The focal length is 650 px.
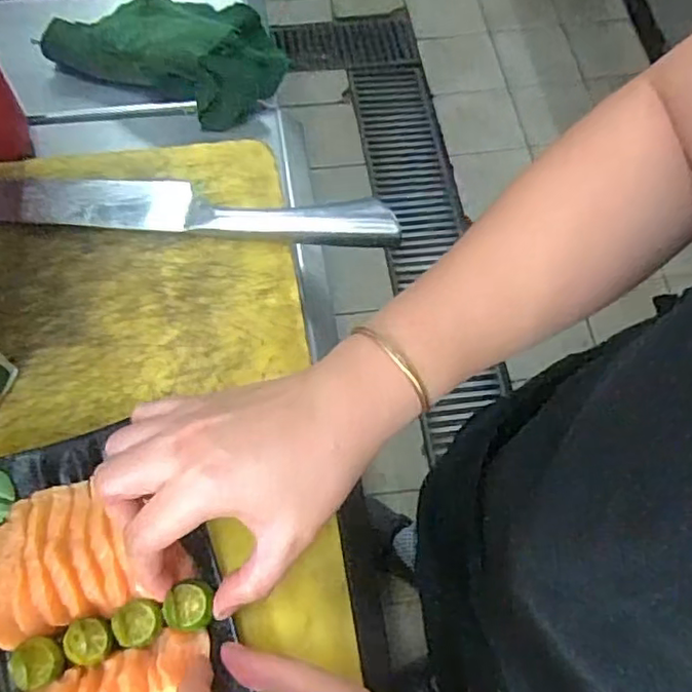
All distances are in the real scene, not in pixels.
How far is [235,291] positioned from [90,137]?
0.629ft

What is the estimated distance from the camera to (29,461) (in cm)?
32.8

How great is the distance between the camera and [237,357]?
393 millimetres

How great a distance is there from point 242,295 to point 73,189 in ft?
0.46

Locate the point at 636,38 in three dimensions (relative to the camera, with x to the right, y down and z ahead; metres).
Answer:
(0.745, -0.792, 1.808)

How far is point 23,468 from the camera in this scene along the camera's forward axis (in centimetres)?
32.6

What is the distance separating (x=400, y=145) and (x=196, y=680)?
151.8 centimetres

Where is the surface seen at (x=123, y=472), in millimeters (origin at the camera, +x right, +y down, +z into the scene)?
(-98, 56, 276)

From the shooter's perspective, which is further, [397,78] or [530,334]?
[397,78]

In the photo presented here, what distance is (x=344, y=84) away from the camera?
173.5 cm

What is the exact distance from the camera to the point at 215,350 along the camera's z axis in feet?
1.29

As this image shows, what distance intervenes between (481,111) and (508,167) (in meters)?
0.16

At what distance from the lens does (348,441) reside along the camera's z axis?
28.2cm

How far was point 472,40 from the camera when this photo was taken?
1.88 metres

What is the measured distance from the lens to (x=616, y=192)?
11.55 inches

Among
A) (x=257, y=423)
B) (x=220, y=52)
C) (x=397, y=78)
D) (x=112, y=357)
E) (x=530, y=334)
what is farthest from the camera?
(x=397, y=78)

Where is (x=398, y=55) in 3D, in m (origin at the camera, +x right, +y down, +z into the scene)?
(0.136, -0.779, 1.828)

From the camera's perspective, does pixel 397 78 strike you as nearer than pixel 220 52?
No

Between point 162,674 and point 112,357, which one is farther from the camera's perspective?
point 112,357

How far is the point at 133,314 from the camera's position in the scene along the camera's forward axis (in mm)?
399

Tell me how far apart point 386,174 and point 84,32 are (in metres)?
1.14

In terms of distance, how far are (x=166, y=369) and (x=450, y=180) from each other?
130.6 centimetres

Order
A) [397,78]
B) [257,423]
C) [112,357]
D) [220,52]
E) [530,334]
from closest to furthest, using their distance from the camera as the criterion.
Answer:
[257,423], [530,334], [112,357], [220,52], [397,78]
